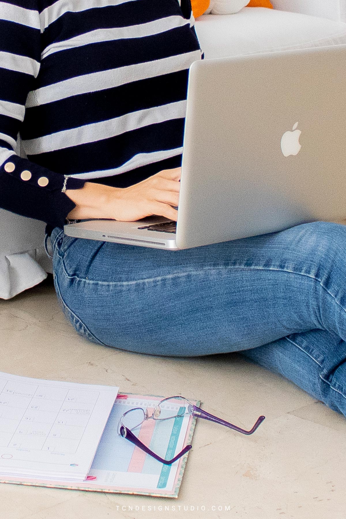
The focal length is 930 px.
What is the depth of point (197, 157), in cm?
106.3
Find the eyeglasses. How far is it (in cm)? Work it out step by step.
Position in the image: (168, 413)
Edge pixels: (118, 425), (264, 417)
Apparent size = √((264 - 118)² + (425 - 417)²) = 146 px
Physical size ≈ 18.8 cm
Depth = focal length · physical size / apparent size = 930 · 18.8 / 146 = 119.8 cm
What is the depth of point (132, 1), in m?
1.392
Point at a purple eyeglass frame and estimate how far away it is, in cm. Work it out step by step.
Position in the image: (192, 412)
Edge pixels: (119, 434), (264, 417)
Apparent size = √((264 - 119)² + (434 - 417)²) = 146 px
Physical size ≈ 18.2 cm
Depth = focal length · physical size / apparent size = 930 · 18.2 / 146 = 115.9 cm
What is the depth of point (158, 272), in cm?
128.3
